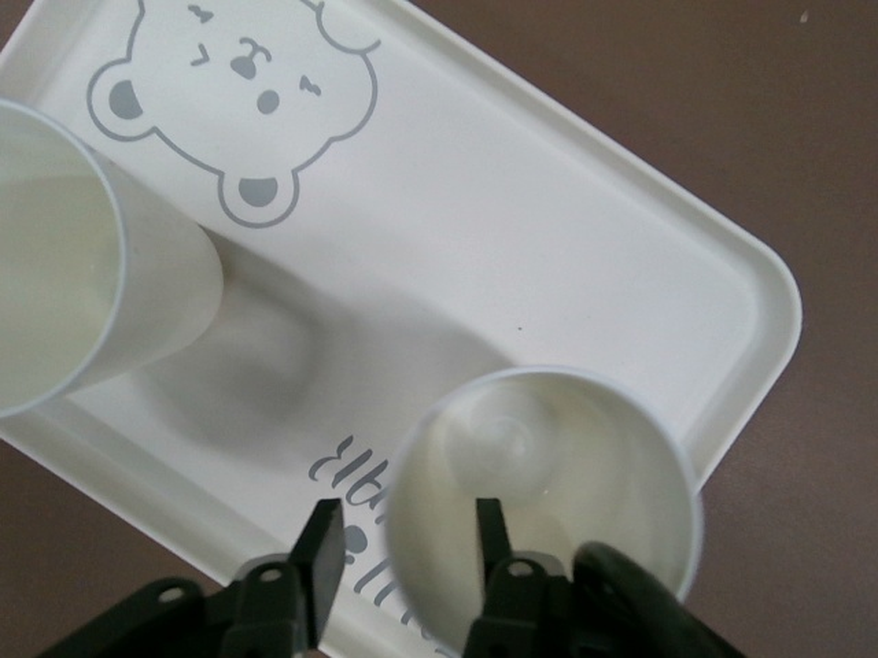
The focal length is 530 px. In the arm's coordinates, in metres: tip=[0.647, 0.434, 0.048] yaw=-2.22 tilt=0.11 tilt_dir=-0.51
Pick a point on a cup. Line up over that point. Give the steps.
Cup: at (583, 466)
Going straight down, the gripper lands at: (406, 524)
Gap right in the picture: about 0.063 m
Gap up in the picture: about 0.008 m
Picture right, in the arm's axes = (cos(yaw), sin(yaw)) = (cos(-2.22), sin(-2.22)) = (-0.605, -0.797)
Picture up, in the arm's axes = (-sin(yaw), cos(yaw)) = (0.797, -0.605)
Move = gap right * picture right + gap up * picture up = 0.063 * (-0.605, -0.797) + 0.008 * (0.797, -0.605) = (-0.032, -0.055) m
Goal = tip + move = (0.647, 0.434) + (-0.032, -0.055) = (0.615, 0.379) m
Length of the move = sqrt((-0.032)^2 + (-0.055)^2) = 0.064 m
Lined up to begin with (within 0.02 m)? 0.064 >= 0.02, so no
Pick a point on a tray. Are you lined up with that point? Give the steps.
Tray: at (425, 229)
Going straight down, the gripper lands at: (406, 524)
Gap right in the picture: about 0.006 m
Gap up in the picture: about 0.100 m
Picture right, in the arm's axes = (cos(yaw), sin(yaw)) = (cos(-2.22), sin(-2.22)) = (-0.605, -0.797)
Picture up, in the arm's axes = (-sin(yaw), cos(yaw)) = (0.797, -0.605)
Move = gap right * picture right + gap up * picture up = 0.006 * (-0.605, -0.797) + 0.100 * (0.797, -0.605) = (0.076, -0.065) m
Goal = tip + move = (0.647, 0.434) + (0.076, -0.065) = (0.723, 0.369) m
Length of the move = sqrt(0.076^2 + (-0.065)^2) = 0.100 m
Lined up (within 0.02 m)? 0.100 >= 0.02, so no
